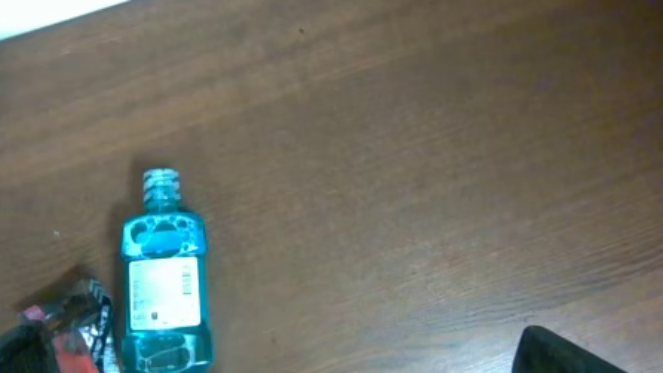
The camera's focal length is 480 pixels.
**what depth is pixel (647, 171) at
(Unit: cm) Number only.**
50.1

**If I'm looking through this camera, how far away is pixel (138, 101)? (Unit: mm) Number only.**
454

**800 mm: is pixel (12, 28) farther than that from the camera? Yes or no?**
No.

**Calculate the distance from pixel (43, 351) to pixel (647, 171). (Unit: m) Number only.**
0.552

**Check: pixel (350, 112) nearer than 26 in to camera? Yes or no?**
Yes.

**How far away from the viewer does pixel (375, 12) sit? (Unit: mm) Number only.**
498

